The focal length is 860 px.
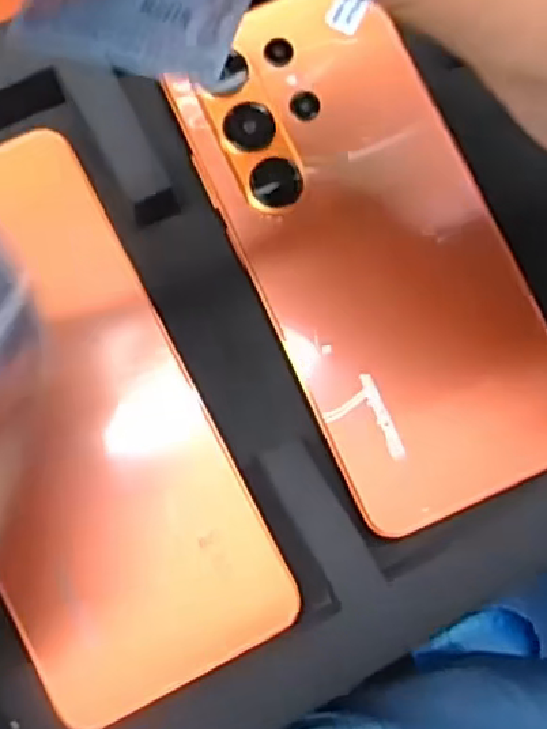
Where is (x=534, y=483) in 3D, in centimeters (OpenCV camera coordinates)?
(7.8, 3.6, 26.2)

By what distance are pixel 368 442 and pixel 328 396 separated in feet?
0.060

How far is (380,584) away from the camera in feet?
0.793

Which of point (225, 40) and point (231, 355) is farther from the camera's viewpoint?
point (231, 355)

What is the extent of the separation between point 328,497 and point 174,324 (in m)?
0.071

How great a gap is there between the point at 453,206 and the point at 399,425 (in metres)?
0.072

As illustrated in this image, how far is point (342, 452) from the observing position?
0.258m

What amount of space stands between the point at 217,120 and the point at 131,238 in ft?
0.151

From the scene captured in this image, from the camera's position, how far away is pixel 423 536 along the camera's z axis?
25.6cm

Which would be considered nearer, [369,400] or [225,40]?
[225,40]

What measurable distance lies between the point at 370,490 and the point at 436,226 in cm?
8.5

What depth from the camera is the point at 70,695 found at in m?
0.240

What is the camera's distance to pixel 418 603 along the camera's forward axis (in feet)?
0.800

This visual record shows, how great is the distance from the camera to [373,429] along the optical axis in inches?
10.27

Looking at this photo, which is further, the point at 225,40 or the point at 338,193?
the point at 338,193

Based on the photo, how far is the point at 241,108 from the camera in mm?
271

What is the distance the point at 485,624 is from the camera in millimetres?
455

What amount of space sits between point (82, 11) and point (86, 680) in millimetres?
184

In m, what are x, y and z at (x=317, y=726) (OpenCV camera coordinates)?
(0.016, 0.133, 0.313)

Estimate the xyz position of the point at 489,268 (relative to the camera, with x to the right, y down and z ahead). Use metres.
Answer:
(0.067, -0.030, 0.270)

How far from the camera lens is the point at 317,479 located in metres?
0.245
